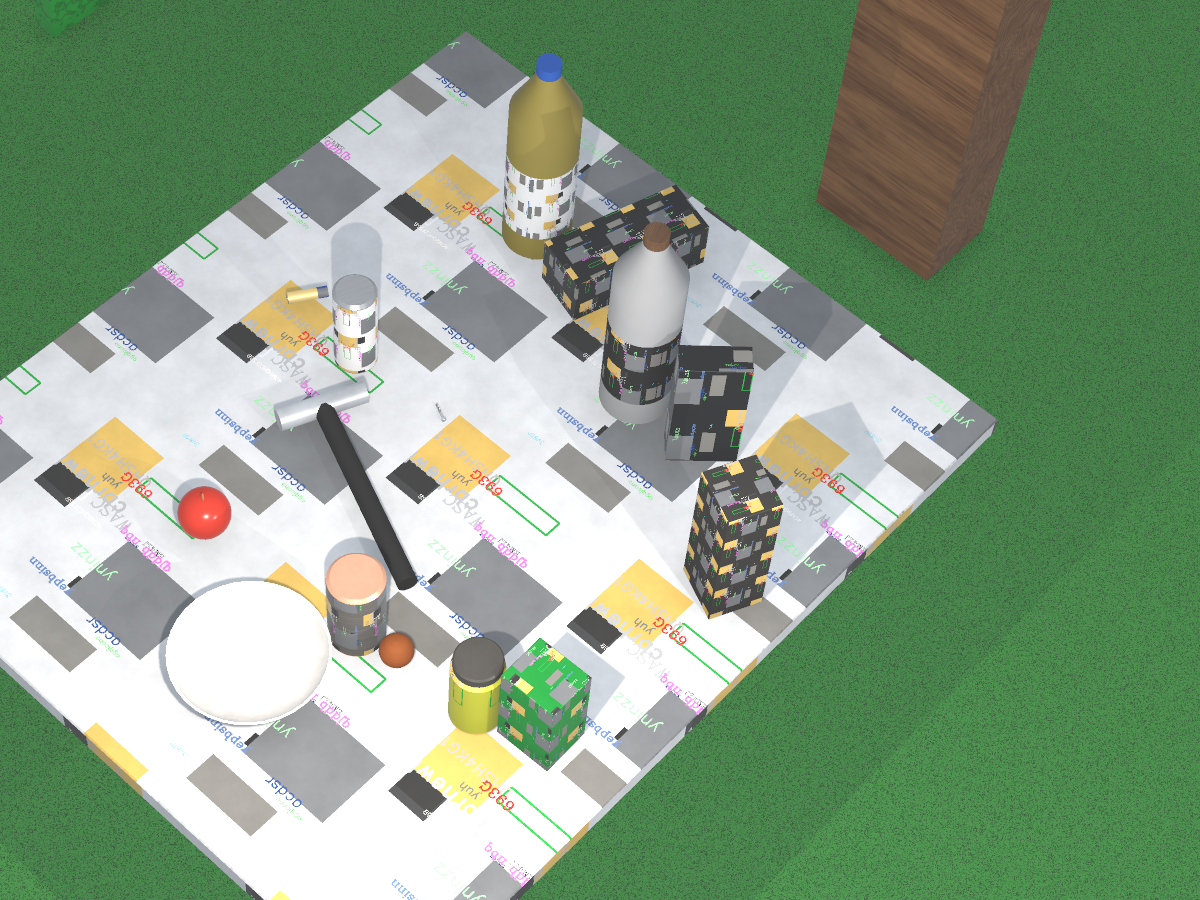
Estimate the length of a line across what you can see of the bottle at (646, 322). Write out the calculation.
Physical span ≈ 8.6 cm
Edge pixels: (607, 317), (681, 328)
Span in pixels = √((681 − 607)² + (328 − 317)²) = 75 px
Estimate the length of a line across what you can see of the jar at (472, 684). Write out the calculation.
Physical span ≈ 5.3 cm
Edge pixels: (449, 681), (499, 688)
Span in pixels = √((499 − 449)² + (688 − 681)²) = 50 px
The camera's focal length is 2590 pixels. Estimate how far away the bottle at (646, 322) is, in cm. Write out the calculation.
Depth = focal length × physical span / span in pixels = 2590 × 8.6 / 75 = 297.0 cm
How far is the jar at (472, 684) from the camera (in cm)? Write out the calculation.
Depth = focal length × physical span / span in pixels = 2590 × 5.3 / 50 = 274.5 cm
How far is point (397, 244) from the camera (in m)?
3.223
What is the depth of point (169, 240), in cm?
436.6
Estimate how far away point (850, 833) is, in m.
3.837
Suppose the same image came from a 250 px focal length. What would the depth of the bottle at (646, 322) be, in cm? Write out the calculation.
Depth = focal length × physical span / span in pixels = 250 × 8.6 / 75 = 28.7 cm
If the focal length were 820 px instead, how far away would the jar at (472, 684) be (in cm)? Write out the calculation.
Depth = focal length × physical span / span in pixels = 820 × 5.3 / 50 = 86.9 cm
